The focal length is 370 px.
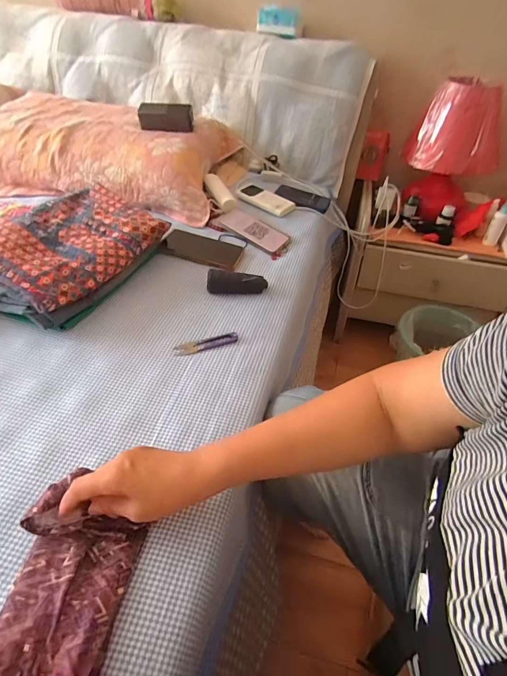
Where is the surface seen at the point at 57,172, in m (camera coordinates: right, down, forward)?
(-0.446, -0.381, 0.853)

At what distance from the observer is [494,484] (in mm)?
253

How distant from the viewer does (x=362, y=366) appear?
1341mm

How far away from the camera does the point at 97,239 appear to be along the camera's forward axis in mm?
654

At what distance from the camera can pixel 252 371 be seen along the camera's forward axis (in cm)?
59.3

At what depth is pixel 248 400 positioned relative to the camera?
22.75 inches

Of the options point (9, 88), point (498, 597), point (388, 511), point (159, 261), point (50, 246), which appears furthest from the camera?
point (9, 88)

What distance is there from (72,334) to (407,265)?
34.41 inches

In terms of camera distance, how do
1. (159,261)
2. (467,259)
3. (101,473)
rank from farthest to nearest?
1. (467,259)
2. (159,261)
3. (101,473)

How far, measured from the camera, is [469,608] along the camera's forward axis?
0.783 feet

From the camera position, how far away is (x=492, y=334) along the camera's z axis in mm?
301

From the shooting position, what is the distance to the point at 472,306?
3.493 feet

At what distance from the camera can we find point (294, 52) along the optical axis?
3.107 ft

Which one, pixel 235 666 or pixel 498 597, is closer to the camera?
pixel 498 597

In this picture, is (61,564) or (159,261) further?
(159,261)

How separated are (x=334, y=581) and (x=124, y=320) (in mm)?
705

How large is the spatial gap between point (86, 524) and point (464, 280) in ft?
3.48

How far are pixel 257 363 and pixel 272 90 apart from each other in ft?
2.64

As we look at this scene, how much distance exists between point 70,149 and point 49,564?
33.69 inches

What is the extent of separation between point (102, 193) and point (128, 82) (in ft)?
1.86

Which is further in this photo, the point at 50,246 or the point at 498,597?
the point at 50,246

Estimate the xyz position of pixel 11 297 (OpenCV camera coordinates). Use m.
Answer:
(-0.366, -0.063, 0.579)

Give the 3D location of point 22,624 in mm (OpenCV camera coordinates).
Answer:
(-194, 241, 334)
